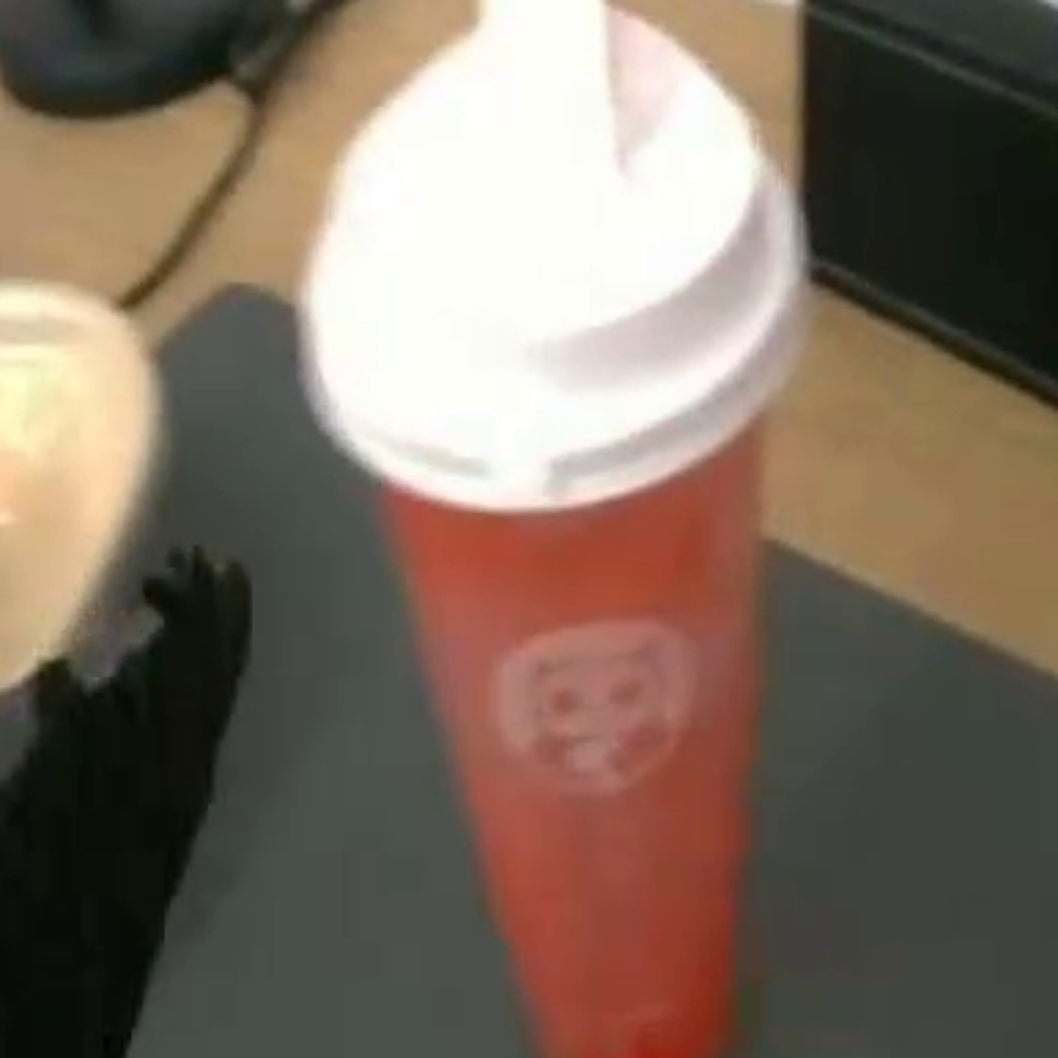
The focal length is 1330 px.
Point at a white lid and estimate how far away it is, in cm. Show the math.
Pixel: (557, 291)
Edge pixels: (365, 131), (776, 389)
Apparent span = √((776 - 365)² + (389 - 131)²) = 485 px
True span ≈ 8.0 cm
Depth = focal length × true span / apparent span = 1330 × 8.0 / 485 = 21.9 cm
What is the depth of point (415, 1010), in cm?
35.7
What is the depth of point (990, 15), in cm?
46.5
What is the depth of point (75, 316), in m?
0.429
